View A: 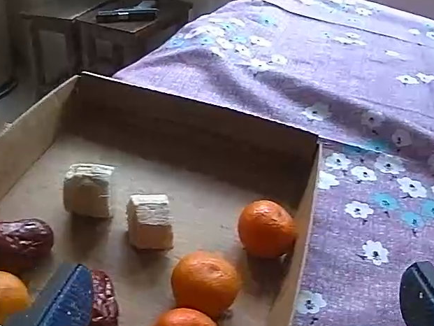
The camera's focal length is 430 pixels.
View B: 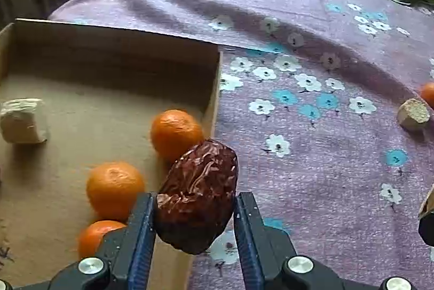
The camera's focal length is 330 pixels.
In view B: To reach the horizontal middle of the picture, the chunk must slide right.
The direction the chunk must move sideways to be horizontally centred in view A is right.
